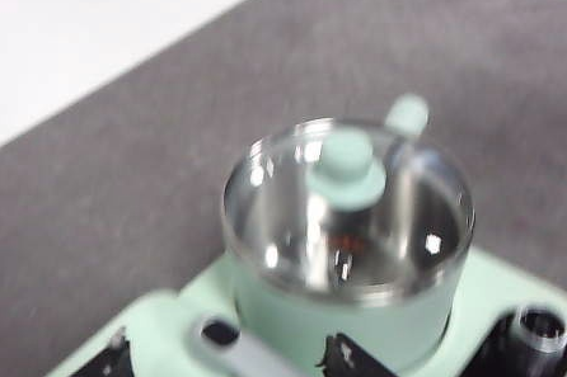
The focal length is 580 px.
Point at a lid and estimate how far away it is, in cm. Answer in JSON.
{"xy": [343, 210], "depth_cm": 35.6}
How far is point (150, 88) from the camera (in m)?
0.769
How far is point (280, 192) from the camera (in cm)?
41.7
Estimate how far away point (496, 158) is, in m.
0.607
